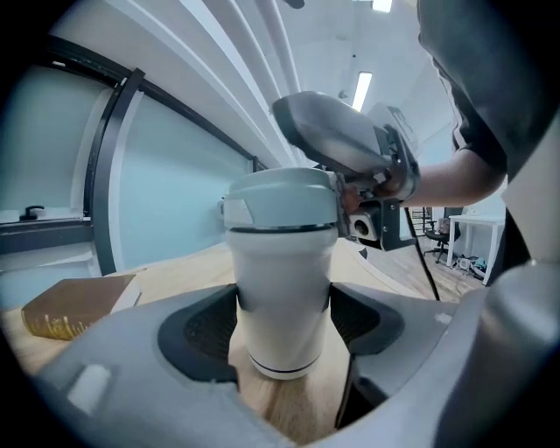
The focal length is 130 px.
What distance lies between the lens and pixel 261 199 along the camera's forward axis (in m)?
0.062

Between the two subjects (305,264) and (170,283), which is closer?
(305,264)

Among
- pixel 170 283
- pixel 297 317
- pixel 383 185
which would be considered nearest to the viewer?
pixel 297 317

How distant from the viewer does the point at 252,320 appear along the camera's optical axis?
0.078m

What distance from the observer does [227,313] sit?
0.070 m

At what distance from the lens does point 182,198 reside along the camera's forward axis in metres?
0.856

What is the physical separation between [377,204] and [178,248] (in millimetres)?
1120

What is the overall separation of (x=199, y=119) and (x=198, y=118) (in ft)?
0.068

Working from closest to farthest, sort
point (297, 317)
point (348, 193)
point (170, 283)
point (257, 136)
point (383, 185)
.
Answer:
point (297, 317) → point (383, 185) → point (348, 193) → point (170, 283) → point (257, 136)

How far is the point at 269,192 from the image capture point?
0.200 feet

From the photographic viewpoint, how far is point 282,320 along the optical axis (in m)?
0.072

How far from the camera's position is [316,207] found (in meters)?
0.066

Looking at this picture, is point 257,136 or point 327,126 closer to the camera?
point 327,126

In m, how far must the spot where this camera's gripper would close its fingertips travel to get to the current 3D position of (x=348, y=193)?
0.123

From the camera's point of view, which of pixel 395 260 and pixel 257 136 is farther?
pixel 395 260

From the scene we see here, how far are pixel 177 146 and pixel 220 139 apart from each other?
1.890 feet

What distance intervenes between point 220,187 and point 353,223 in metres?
1.409

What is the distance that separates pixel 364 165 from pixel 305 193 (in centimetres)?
4.8

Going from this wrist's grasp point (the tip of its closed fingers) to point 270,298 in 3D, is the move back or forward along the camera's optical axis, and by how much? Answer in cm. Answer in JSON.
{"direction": "back", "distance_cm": 4.0}

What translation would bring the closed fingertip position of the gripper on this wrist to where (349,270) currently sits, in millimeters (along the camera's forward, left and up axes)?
(239, -189, -87)

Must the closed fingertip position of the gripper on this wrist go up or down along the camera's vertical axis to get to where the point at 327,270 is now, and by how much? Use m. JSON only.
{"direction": "up", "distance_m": 0.023}

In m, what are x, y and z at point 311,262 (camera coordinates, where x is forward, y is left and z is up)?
(0.069, -0.016, -0.021)

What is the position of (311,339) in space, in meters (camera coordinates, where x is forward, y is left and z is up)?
(0.079, -0.022, -0.088)

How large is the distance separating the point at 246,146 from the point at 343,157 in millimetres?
1824

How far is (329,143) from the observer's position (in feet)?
0.183

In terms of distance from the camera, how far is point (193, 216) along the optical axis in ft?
3.163

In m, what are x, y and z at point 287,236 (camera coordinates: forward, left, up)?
(0.062, -0.003, -0.007)
